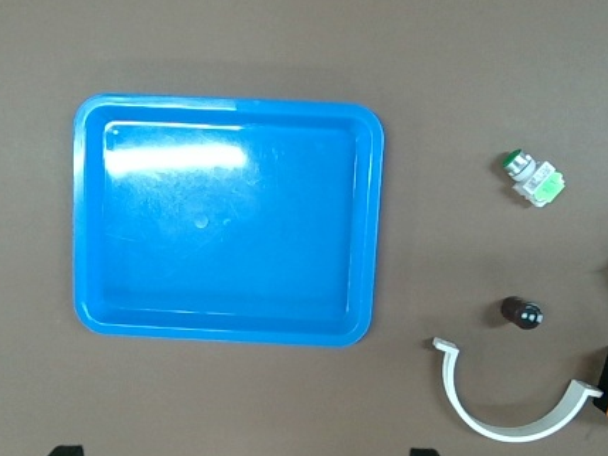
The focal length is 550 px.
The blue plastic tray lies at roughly 63 centimeters from the camera.
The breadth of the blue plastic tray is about 33 centimeters.
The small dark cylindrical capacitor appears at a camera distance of 60 centimeters.
